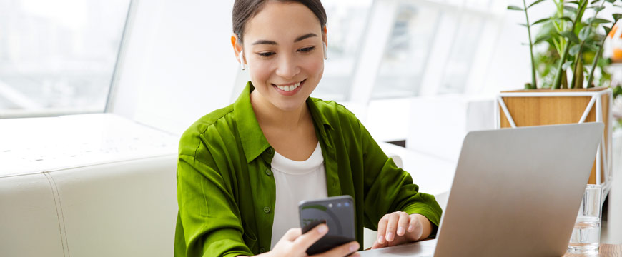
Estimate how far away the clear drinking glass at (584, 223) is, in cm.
108.7
